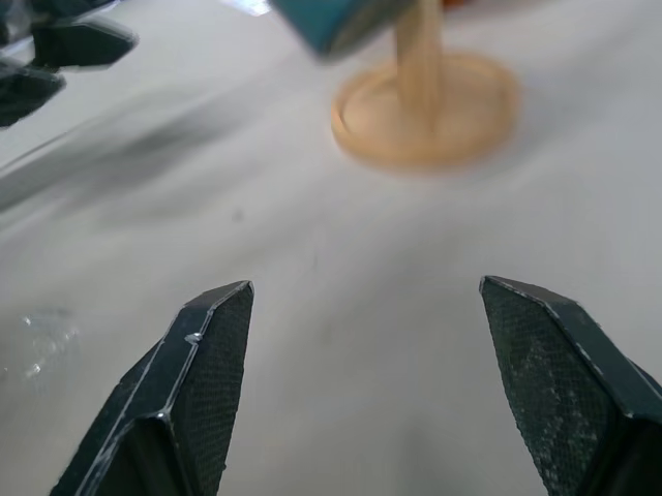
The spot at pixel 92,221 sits 10.2 in from the camera.
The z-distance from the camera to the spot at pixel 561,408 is 2.7 in.
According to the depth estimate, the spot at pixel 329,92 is 11.4 in from the camera.
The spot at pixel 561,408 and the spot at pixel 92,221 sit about 10.7 in from each other.
